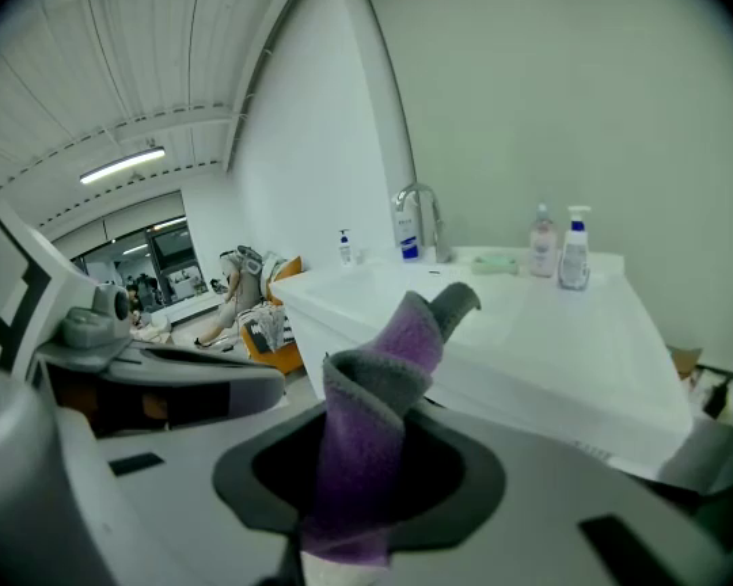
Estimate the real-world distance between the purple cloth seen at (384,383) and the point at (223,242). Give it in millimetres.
4485 mm.
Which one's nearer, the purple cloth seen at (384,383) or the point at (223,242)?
The purple cloth seen at (384,383).
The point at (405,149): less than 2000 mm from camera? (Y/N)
Y.
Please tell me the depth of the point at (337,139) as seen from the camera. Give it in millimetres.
918 mm.
